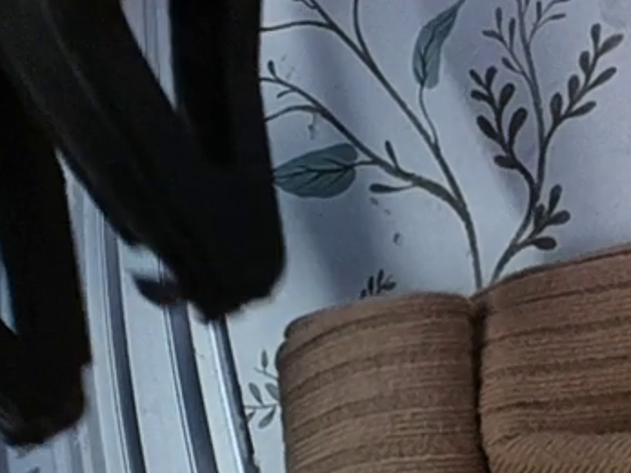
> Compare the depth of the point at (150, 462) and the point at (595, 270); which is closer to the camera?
the point at (595, 270)
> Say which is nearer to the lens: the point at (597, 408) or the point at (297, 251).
the point at (597, 408)
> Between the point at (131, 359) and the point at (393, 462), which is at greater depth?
the point at (131, 359)
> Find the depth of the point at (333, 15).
about 0.179 meters
